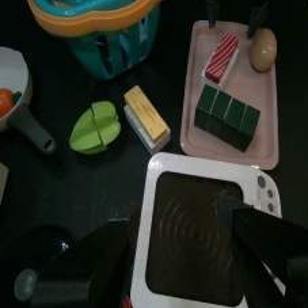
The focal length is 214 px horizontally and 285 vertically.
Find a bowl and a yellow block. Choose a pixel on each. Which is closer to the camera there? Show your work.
Bowl: pixel (11, 87), depth ≈ 36.1 cm
Yellow block: pixel (145, 117), depth ≈ 31.3 cm
Depths: 31.3 < 36.1
Closer to the camera: yellow block
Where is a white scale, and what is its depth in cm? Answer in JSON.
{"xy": [201, 236], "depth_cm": 26.0}
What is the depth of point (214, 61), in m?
0.345
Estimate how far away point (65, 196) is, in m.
0.312
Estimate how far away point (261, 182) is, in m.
0.283
